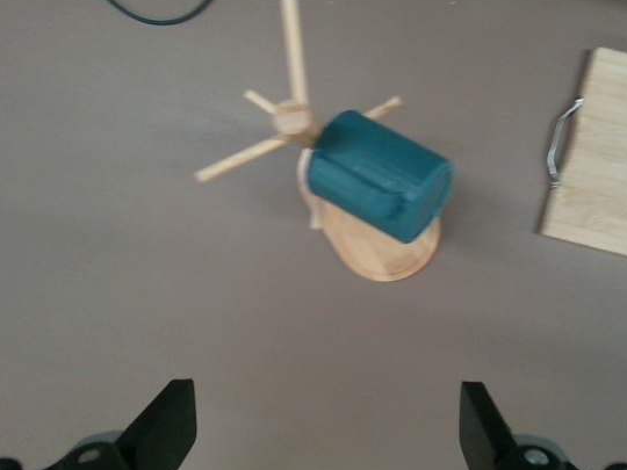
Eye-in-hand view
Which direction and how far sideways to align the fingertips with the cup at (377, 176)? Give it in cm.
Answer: right 2.6 centimetres
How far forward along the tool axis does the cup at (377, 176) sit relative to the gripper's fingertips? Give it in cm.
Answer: 17.5 centimetres
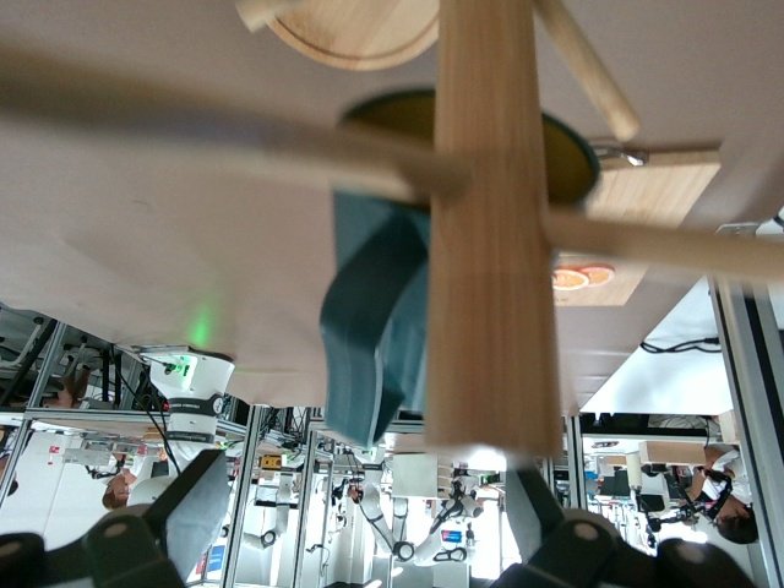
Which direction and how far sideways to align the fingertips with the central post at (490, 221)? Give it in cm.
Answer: right 3.0 centimetres
